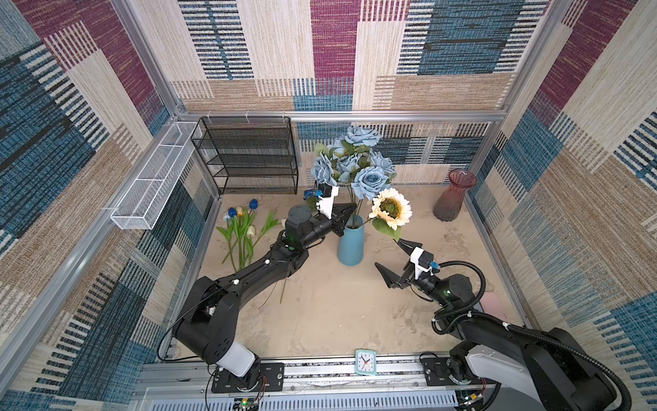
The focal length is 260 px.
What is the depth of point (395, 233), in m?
0.633
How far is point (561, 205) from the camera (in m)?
0.755
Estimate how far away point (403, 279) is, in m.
0.670
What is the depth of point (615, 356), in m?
0.620
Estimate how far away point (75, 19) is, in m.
0.584
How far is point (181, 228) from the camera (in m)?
0.980
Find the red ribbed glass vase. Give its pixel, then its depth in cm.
(448, 208), 106.9 cm
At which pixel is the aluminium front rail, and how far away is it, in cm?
(397, 386), 73.7 cm
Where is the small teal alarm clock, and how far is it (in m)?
(365, 360), 0.757 m
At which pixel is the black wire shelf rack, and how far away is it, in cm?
(243, 155), 112.1 cm
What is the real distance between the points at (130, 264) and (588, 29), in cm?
137.8
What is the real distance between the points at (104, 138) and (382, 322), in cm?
94.0
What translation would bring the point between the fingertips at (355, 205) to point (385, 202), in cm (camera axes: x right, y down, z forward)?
5.8, -0.2, -15.6
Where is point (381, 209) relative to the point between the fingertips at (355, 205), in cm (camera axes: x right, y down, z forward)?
4.6, 1.4, -16.2
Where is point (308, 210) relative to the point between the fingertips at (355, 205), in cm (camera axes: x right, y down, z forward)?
-12.7, 1.6, -13.4
